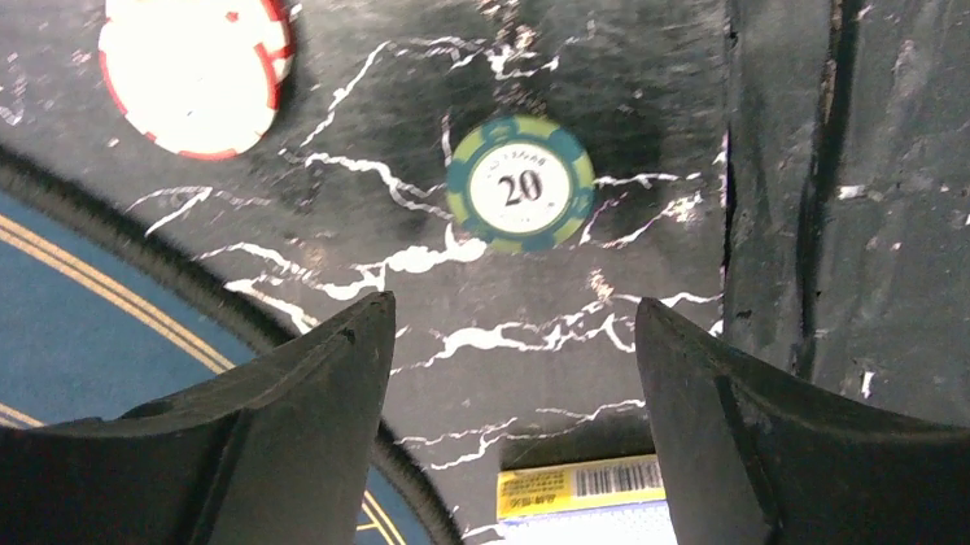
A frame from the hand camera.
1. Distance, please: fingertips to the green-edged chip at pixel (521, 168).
~3.6 cm.
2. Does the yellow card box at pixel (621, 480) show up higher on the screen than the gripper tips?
No.
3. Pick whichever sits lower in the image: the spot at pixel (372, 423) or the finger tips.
The spot at pixel (372, 423).
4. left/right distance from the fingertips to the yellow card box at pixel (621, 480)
Right: 3.8 cm.
